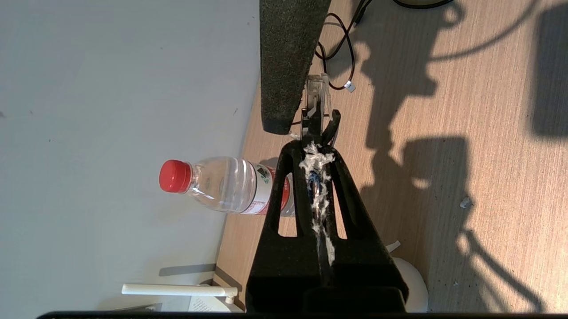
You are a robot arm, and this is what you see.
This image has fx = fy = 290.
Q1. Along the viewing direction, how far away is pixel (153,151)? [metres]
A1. I'd say 0.441 metres.

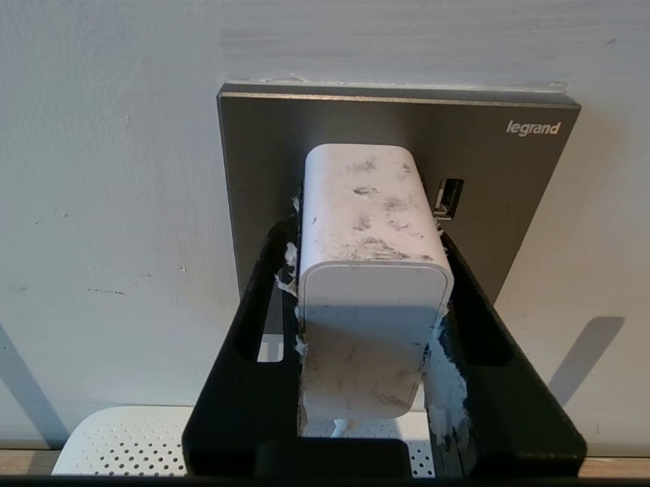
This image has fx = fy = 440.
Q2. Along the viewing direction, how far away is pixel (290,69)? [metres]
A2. I'd say 0.102 metres.

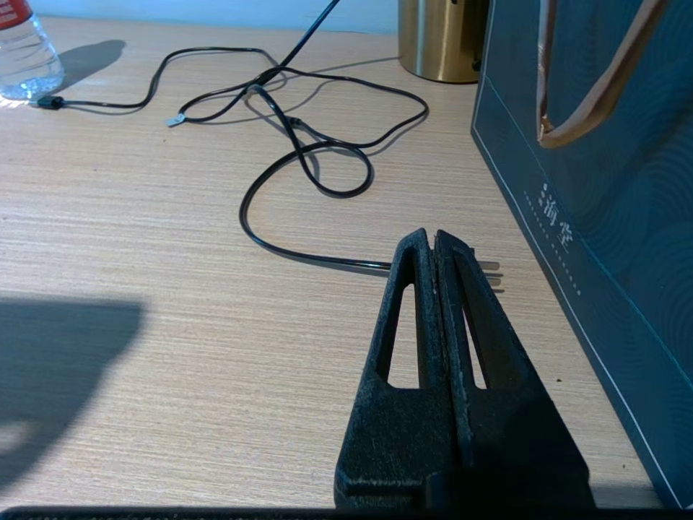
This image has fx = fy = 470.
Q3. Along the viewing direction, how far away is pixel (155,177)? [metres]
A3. I'd say 0.362 metres.

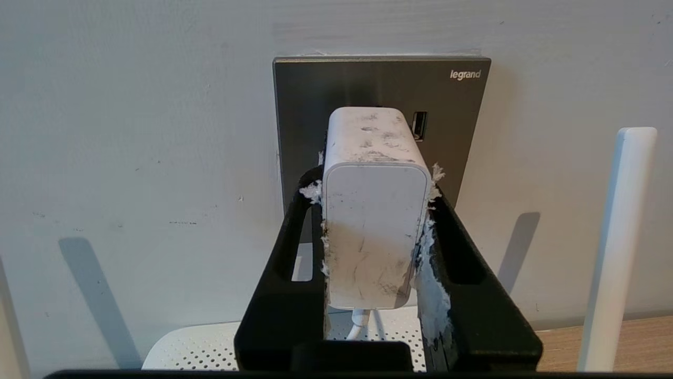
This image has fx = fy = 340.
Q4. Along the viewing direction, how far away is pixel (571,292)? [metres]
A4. I'd say 0.220 metres.

